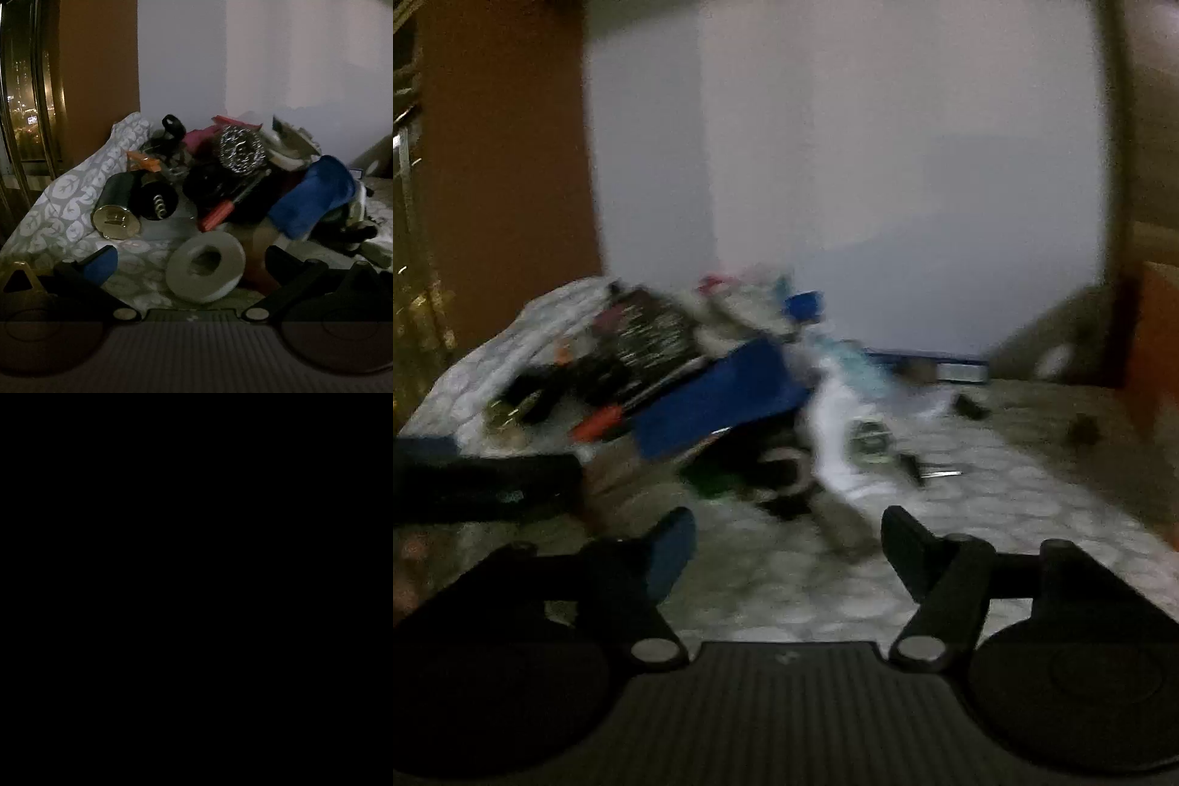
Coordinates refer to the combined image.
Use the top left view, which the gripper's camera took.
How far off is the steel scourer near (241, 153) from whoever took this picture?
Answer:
roughly 19.2 cm
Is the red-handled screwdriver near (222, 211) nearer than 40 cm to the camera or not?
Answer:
yes
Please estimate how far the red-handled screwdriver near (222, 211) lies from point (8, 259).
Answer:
roughly 18.5 cm
